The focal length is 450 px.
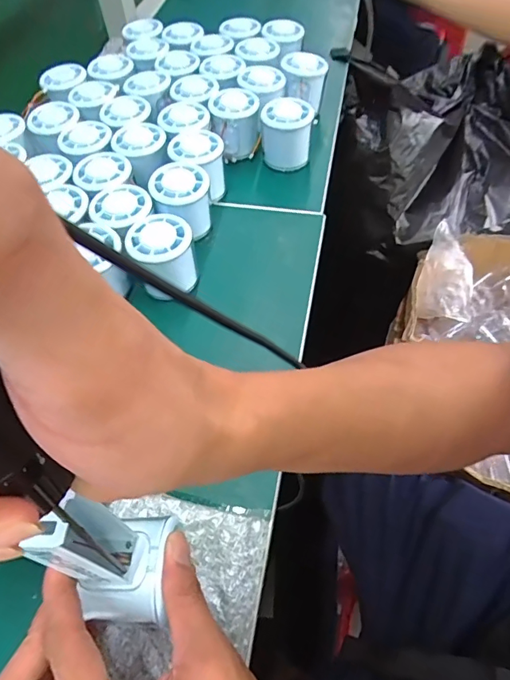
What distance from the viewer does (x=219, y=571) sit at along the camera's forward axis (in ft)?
0.957

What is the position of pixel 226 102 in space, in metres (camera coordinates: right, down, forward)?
(-0.031, -0.262, 0.497)

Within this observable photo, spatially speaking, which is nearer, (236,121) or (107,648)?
(107,648)

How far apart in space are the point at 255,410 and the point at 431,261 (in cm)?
65.4

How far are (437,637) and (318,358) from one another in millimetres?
677

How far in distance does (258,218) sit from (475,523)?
0.380 m

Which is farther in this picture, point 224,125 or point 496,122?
point 496,122

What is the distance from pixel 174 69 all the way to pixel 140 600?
0.562 metres

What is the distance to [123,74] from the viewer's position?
56.7 cm

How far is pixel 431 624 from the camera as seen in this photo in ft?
1.322

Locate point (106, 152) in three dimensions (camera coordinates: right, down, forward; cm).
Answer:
(-15.3, -19.3, 46.2)

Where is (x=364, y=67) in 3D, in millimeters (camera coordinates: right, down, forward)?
(158, -392, 649)

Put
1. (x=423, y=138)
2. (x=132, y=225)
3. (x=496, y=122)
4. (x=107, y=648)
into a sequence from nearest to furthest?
(x=107, y=648) < (x=132, y=225) < (x=423, y=138) < (x=496, y=122)

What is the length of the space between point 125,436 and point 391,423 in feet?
0.449

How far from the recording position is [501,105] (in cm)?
87.6

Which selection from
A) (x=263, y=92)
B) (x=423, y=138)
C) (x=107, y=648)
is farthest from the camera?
(x=423, y=138)

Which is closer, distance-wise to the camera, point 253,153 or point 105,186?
point 105,186

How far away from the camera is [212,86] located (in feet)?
1.724

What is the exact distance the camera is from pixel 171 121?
48.7cm

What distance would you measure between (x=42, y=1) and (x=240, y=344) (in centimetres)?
168.0

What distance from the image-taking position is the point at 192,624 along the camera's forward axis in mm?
221

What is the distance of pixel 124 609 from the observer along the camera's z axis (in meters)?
0.249

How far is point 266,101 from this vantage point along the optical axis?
0.516m
